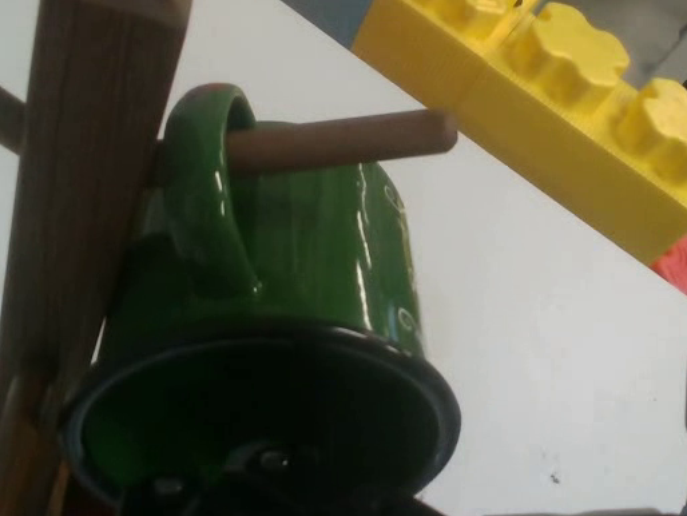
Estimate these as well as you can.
the peg located at (x=333, y=142) camera distance - 157 millimetres.
the mug located at (x=265, y=332) camera distance - 160 millimetres.
the point at (x=308, y=230) camera distance - 181 millimetres.
the point at (x=684, y=369) camera distance - 590 millimetres.
